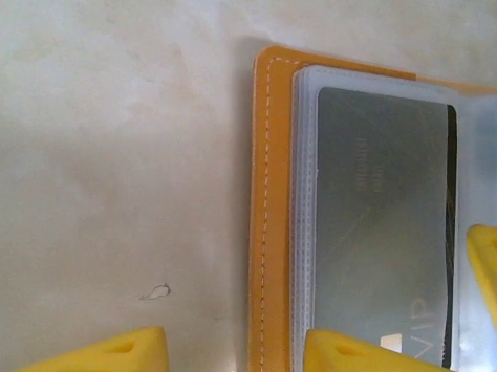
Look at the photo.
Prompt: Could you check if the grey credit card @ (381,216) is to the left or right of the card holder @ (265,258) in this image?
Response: right

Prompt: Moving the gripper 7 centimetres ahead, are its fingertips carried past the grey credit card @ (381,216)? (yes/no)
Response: Yes.

